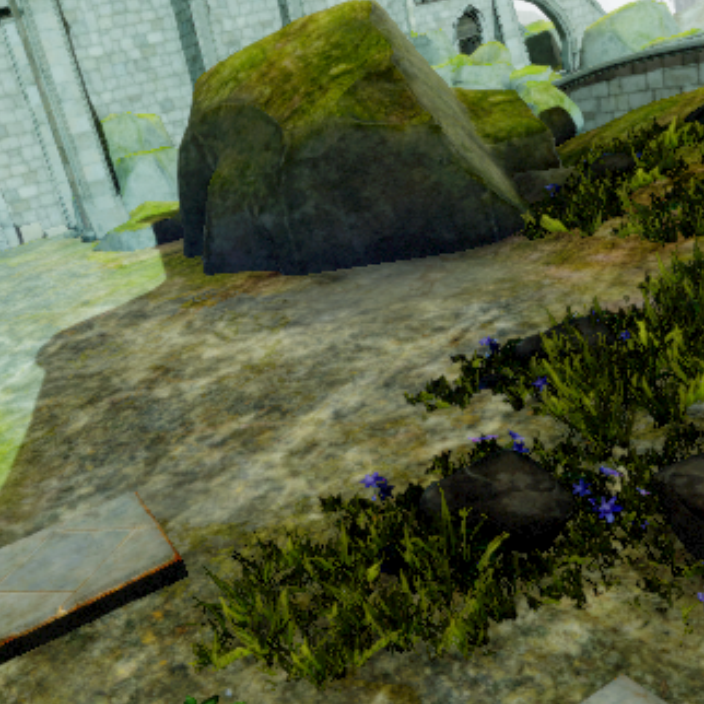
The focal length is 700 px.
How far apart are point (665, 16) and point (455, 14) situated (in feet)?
25.8

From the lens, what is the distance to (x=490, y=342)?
5.54 meters

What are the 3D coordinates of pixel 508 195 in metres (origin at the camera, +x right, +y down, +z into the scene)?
(1.93, -1.99, 9.25)

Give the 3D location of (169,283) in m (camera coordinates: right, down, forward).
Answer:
(-2.85, -1.05, 10.51)

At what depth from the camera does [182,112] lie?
2188cm

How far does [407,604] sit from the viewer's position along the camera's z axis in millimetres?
2859

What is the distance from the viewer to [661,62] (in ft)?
70.8

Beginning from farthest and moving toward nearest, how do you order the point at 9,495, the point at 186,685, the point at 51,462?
the point at 51,462 → the point at 9,495 → the point at 186,685

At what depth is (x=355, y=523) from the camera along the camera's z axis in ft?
11.5

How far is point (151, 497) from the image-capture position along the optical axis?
4532 millimetres

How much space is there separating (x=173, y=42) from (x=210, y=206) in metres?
13.7

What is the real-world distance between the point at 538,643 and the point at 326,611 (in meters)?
0.82

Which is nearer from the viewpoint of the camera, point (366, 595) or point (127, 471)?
point (366, 595)

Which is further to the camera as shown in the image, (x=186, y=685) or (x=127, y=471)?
(x=127, y=471)

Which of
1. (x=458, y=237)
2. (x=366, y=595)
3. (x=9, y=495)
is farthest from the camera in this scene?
(x=458, y=237)

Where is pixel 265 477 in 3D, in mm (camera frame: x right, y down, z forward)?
(-582, 817, 4490)

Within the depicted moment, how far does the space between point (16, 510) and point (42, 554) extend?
3.90ft

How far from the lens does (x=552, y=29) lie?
36669 mm

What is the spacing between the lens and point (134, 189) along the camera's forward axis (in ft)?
54.7

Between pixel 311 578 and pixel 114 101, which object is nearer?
pixel 311 578

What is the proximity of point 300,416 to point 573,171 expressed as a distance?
21.1 ft

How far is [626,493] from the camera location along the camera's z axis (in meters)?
3.44

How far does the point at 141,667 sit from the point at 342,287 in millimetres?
5946
